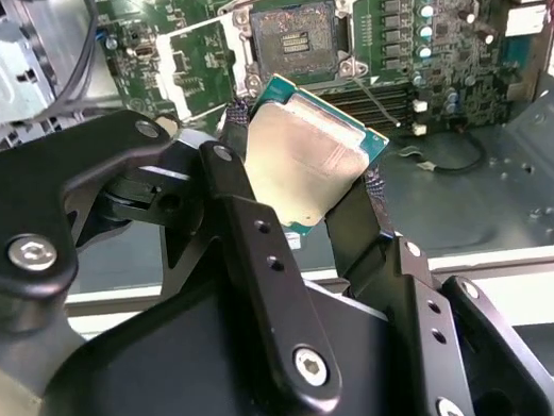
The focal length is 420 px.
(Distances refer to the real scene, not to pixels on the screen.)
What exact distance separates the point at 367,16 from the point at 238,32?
0.09m

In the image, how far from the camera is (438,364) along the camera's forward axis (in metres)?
0.08

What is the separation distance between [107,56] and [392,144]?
0.23 meters

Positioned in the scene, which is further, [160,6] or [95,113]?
[95,113]

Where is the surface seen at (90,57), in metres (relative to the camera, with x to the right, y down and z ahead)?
(-0.124, -0.100, 0.273)

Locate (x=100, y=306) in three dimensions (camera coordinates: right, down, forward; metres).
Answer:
(-0.106, 0.059, 0.251)

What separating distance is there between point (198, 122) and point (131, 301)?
158 millimetres

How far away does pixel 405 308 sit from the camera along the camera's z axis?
0.305ft

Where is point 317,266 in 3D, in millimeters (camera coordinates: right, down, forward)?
(23, 34, 248)

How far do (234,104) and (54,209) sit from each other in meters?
0.08

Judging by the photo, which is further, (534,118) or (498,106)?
(498,106)

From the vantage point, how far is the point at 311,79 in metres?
0.32

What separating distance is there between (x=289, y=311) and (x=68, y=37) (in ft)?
1.08

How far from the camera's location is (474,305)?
108 mm

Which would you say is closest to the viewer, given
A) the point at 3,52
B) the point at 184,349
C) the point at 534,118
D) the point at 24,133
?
the point at 184,349

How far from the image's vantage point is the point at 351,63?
308 mm

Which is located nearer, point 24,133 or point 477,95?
point 24,133

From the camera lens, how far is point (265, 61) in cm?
30.8

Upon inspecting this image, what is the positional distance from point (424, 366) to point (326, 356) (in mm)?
22

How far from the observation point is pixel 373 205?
0.14m

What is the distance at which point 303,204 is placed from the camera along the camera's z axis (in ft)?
0.52

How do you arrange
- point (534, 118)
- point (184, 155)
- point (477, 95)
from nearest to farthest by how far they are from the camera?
1. point (184, 155)
2. point (534, 118)
3. point (477, 95)

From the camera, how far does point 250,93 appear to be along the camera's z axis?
321 millimetres
